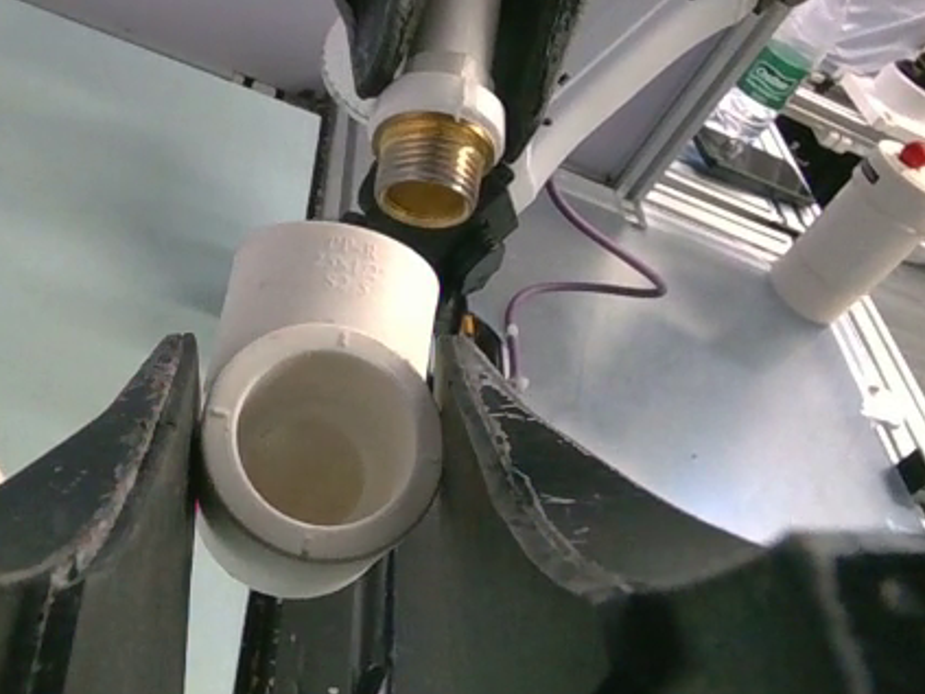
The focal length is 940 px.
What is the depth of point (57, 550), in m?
0.07
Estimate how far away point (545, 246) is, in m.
0.79
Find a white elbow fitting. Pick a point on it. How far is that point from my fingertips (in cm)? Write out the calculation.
Where the fingertips would meet: at (330, 350), depth ≈ 14.9 cm
White elbow fitting: at (322, 423), depth ≈ 13.4 cm
Ahead = object depth - fingertip depth = 13.4 - 14.9 = -1.5 cm
Right of the fingertips ≈ -0.1 cm
Down from the fingertips ≈ 0.9 cm
Distance = √(ahead² + right² + down²) = √((-1.5)² + (-0.1)² + 0.9²) = 1.8 cm
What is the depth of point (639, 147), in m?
0.89
